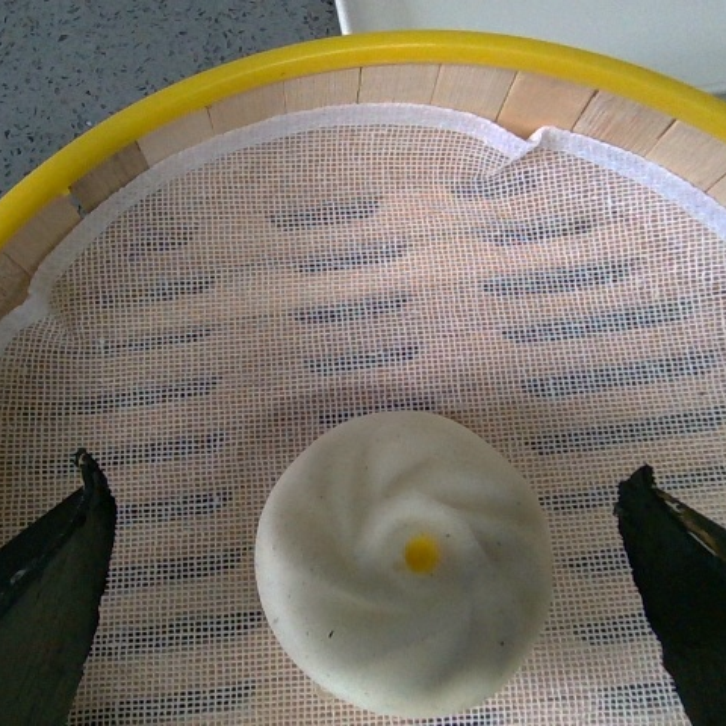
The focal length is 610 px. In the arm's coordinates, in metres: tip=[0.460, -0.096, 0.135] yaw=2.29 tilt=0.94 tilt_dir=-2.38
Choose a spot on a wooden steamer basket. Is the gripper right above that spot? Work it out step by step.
Wooden steamer basket: pixel (522, 83)
Where the gripper would land: (359, 502)
Error right in the picture ≈ 0.037 m
Error up in the picture ≈ 0.090 m
Picture right, in the arm's axes = (cos(yaw), sin(yaw)) = (cos(2.29), sin(2.29)) = (-0.659, 0.752)
Picture up, in the arm's axes = (-sin(yaw), cos(yaw)) = (-0.752, -0.659)
Move = error right × picture right + error up × picture up = 0.037 × (-0.659, 0.752) + 0.090 × (-0.752, -0.659) = (-0.092, -0.031) m
New position = tip + move = (0.460, -0.096) + (-0.092, -0.031) = (0.368, -0.127) m
Distance to move = √((-0.092)² + (-0.031)²) = 0.097 m
Lined up (within 0.02 m)? 0.097 ≥ 0.02, so no
